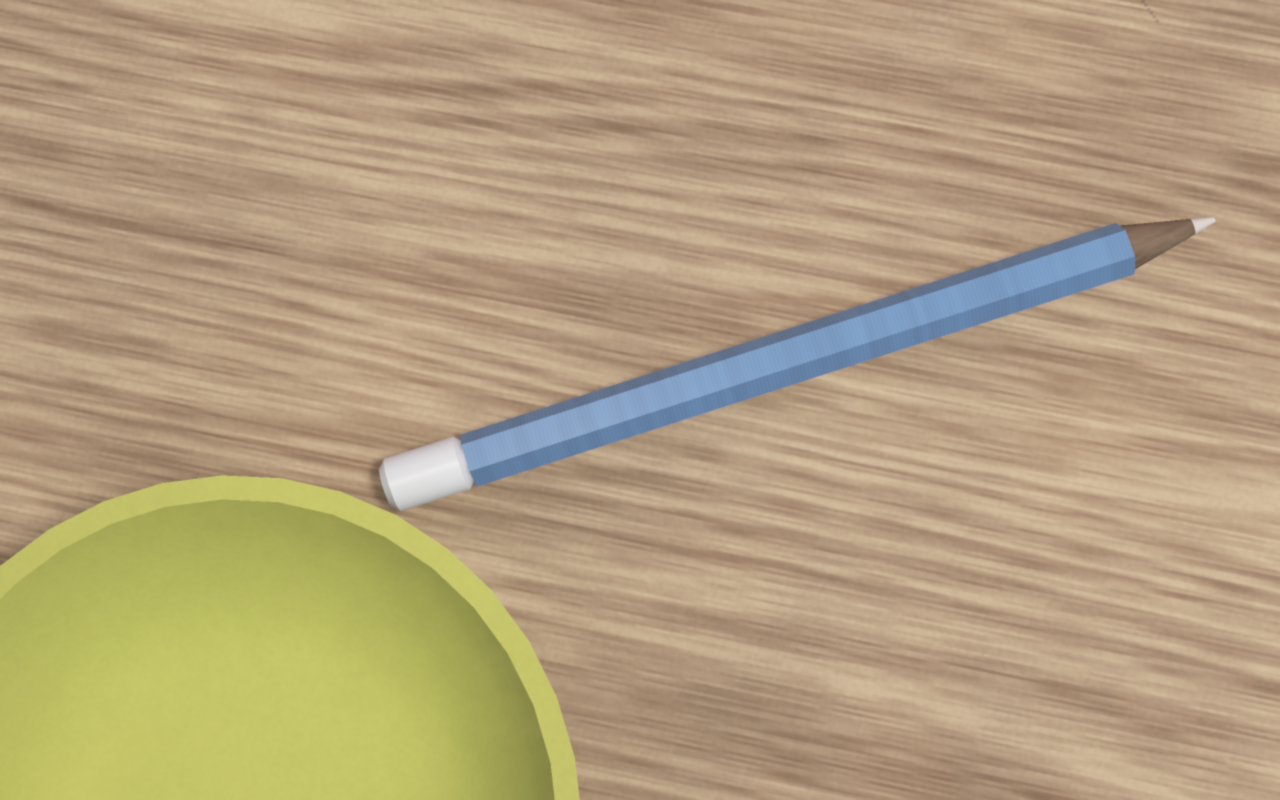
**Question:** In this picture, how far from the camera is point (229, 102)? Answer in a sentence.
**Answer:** Point (229, 102) is at a depth of 27.2 cm.

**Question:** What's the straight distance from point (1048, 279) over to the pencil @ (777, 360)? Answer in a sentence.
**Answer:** The pencil @ (777, 360) lies at a distance from point (1048, 279) of about 3.8 cm.

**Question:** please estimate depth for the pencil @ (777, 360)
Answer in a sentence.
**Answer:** The pencil @ (777, 360) is at a depth of 25.6 cm.

